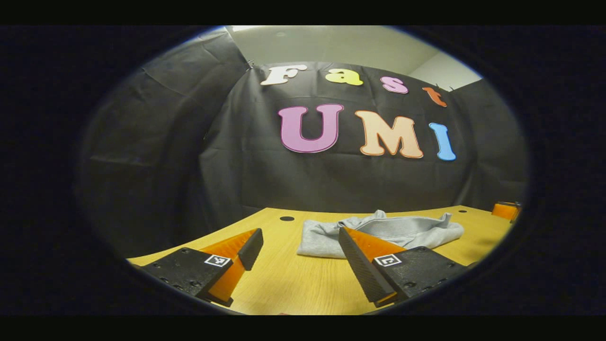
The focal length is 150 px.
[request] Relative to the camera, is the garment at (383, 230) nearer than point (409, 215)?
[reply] Yes.
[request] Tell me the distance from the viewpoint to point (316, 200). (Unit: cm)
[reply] 70.3 cm.
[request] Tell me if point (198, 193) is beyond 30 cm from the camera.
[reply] Yes.
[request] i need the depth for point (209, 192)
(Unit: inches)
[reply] 27.1 in.
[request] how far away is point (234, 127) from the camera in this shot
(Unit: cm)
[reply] 73.6 cm.
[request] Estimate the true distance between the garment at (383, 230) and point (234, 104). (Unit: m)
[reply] 0.977 m.
